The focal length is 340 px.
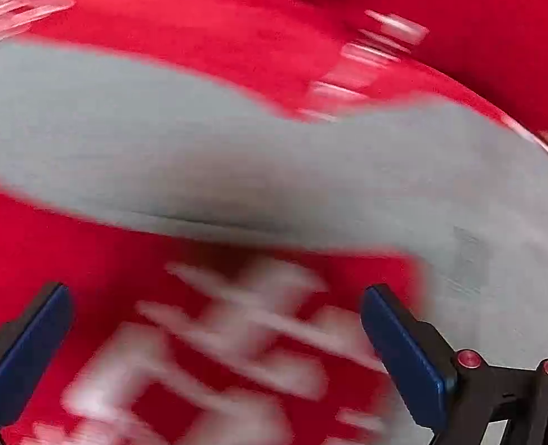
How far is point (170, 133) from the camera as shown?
0.175 metres

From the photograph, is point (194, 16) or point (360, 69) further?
point (360, 69)

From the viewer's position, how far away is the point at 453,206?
172 mm

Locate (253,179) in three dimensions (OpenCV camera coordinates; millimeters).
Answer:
(-10, -21, 170)

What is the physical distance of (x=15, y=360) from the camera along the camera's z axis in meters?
0.063

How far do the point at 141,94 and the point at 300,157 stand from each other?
10.1cm

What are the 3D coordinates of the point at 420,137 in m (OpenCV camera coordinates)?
(0.103, -0.055, 0.219)

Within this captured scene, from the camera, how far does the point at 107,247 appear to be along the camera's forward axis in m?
0.142

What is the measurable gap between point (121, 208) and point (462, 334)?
167 mm

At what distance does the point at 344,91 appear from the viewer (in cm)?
27.8

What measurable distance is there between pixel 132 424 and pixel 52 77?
0.659 feet

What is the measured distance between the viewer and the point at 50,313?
85 mm

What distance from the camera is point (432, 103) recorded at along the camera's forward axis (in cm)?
24.8

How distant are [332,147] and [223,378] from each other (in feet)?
0.469

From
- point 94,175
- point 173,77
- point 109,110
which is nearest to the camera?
point 94,175

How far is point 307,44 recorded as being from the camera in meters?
0.299

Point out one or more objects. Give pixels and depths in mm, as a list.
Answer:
- white character (188, 396): 122 mm

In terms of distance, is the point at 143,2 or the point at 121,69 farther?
the point at 143,2
